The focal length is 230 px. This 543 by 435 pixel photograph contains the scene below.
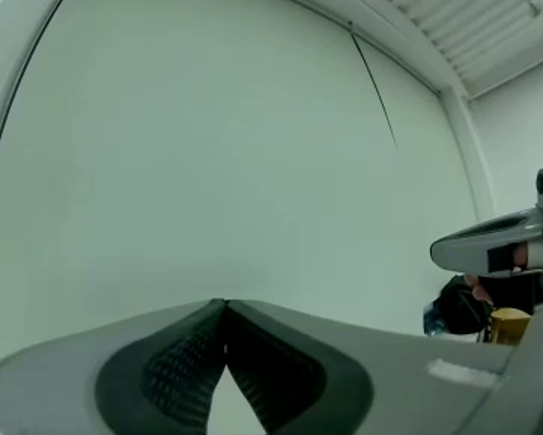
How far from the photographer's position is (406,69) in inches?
73.00

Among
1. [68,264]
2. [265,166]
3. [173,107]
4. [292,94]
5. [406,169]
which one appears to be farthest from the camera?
[406,169]

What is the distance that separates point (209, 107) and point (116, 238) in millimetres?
473

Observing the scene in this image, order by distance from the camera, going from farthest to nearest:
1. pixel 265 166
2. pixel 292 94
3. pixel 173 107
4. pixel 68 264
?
pixel 292 94 → pixel 265 166 → pixel 173 107 → pixel 68 264

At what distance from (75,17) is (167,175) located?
697 millimetres

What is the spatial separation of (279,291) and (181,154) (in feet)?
1.57

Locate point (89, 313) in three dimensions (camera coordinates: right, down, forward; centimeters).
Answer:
(-38.7, 23.0, 38.5)

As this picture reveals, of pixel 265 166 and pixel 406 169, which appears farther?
pixel 406 169

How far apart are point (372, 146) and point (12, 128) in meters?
1.39

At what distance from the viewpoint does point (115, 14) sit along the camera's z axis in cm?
48.8

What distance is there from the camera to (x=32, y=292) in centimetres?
31.7

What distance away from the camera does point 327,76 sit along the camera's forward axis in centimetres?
102.5

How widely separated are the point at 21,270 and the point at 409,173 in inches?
66.96

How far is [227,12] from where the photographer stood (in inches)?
30.30

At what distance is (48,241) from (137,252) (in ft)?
0.69

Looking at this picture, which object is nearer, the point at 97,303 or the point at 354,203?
the point at 97,303

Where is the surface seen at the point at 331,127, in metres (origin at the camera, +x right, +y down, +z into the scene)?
(0.268, -0.378, 0.938)

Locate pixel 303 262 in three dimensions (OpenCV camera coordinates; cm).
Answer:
(10.0, 14.1, 72.3)

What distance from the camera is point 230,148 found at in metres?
0.65

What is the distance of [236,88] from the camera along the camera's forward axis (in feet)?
2.31

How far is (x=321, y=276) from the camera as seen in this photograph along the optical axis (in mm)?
756

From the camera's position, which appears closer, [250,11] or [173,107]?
[173,107]

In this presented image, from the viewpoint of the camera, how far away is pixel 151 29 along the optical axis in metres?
0.56
